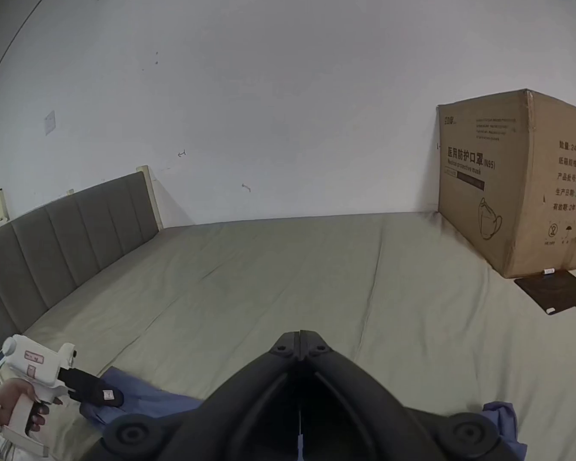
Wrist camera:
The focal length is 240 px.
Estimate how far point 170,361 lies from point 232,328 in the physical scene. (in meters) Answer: 0.155 m.
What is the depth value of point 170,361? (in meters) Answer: 0.410 m.
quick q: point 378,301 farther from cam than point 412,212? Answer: Nope.
